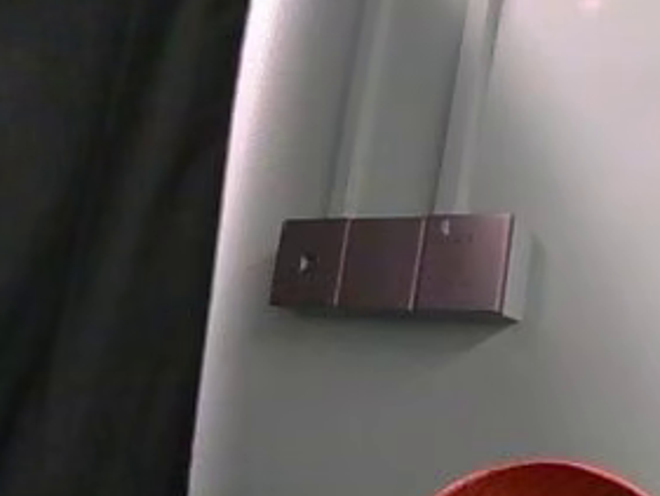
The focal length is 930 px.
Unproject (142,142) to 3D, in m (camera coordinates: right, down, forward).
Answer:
(-0.183, -0.105, 0.958)

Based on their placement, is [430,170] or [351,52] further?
[351,52]

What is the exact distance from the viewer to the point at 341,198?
0.93 metres

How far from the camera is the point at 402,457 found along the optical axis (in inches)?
32.18

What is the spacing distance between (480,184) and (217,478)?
39.9 cm

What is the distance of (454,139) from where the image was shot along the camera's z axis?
2.843ft

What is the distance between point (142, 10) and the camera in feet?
3.19

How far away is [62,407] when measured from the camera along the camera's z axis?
897 mm

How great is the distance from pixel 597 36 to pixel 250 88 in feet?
1.28

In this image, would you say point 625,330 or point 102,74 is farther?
point 102,74

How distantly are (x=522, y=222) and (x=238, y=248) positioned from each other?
312 millimetres

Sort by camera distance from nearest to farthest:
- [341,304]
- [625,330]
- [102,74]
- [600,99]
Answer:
[625,330]
[600,99]
[341,304]
[102,74]

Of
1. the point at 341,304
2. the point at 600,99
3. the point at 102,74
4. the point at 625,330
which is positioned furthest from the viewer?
the point at 102,74

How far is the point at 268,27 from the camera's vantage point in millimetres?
1033

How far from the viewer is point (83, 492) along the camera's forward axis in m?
0.89

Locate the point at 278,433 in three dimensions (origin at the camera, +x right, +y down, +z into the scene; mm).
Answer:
(-48, 181, 918)

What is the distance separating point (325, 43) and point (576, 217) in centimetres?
37.1

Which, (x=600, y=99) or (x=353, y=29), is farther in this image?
(x=353, y=29)

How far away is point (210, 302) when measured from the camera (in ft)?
3.12

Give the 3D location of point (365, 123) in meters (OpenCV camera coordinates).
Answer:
(0.038, -0.126, 0.945)

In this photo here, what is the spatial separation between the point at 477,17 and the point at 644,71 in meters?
0.19

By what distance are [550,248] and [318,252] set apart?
0.23m

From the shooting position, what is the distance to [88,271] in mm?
920
